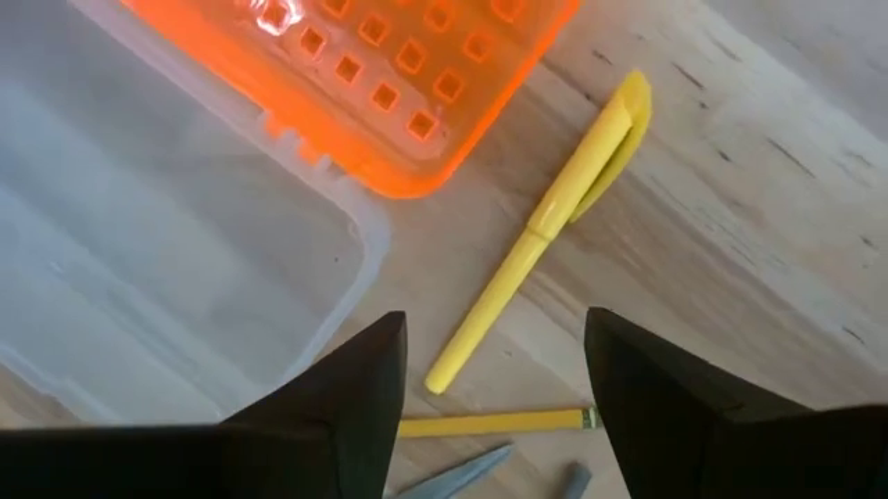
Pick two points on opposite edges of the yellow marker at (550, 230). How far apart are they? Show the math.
True size: about 13.8 cm
Edge pixels: (439, 393), (649, 86)
Apparent size = sqrt((649 - 439)^2 + (393 - 86)^2) = 372 px
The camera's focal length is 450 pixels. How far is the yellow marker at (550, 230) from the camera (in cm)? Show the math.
Depth = focal length * true size / apparent size = 450 * 13.8 / 372 = 16.7 cm
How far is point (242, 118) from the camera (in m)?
0.18
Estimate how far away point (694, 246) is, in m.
0.16
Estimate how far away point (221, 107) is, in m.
0.18
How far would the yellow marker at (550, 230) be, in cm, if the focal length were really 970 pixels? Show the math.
Depth = focal length * true size / apparent size = 970 * 13.8 / 372 = 36.0 cm
